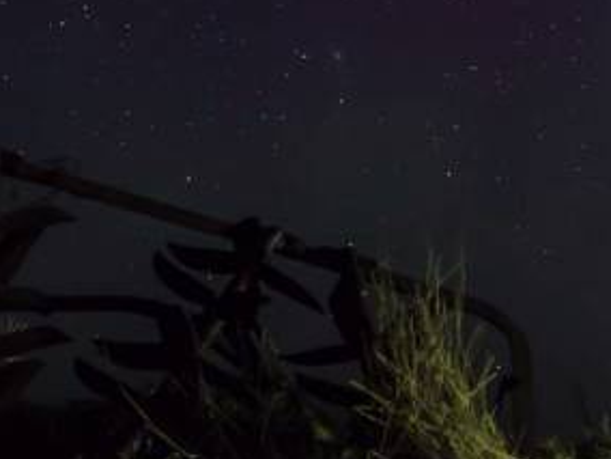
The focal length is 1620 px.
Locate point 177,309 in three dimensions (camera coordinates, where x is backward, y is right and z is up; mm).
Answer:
(-2560, -198, -123)

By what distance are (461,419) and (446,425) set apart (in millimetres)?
38

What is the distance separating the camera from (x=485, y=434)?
2503 mm

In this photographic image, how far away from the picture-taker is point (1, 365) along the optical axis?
2489 millimetres

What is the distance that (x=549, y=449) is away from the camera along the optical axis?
10.6 ft

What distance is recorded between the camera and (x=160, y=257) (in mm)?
2621

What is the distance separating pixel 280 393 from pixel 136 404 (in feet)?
0.80

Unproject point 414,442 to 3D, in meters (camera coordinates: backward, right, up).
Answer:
(-2.49, 0.17, -0.33)

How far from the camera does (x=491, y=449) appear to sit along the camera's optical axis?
2.47 metres

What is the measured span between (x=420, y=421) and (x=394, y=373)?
0.11m

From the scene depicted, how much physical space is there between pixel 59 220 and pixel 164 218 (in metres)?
0.17

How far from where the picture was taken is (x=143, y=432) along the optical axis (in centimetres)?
248

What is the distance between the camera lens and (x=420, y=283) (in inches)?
110

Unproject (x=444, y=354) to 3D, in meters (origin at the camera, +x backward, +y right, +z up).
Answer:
(-2.61, 0.22, -0.20)

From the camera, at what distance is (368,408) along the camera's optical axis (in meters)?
2.53

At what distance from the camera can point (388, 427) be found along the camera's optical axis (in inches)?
96.9
